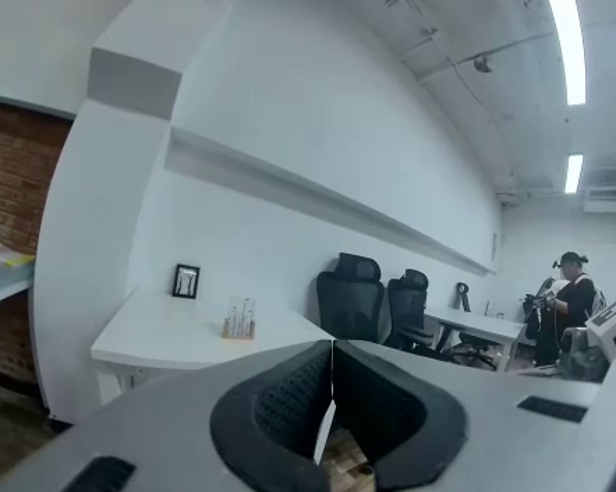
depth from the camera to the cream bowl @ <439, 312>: not in view
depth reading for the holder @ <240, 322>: 67.4 cm
